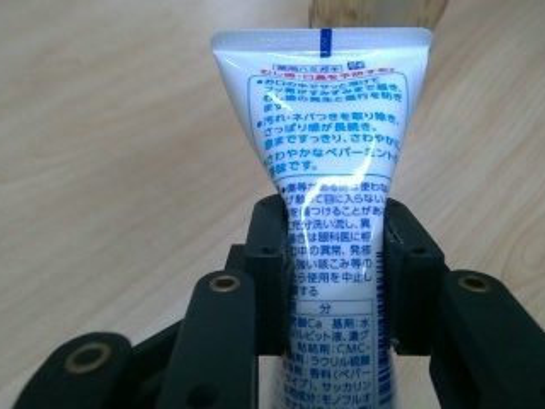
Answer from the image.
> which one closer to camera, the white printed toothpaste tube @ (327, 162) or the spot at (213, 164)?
The white printed toothpaste tube @ (327, 162).
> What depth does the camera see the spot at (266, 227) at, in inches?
3.4 in.
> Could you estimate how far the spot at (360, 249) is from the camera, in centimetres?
8.5 cm.
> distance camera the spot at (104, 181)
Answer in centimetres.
21.5 cm.
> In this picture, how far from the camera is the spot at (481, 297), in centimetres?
6.6 cm.
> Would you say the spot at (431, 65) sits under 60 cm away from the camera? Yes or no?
Yes.
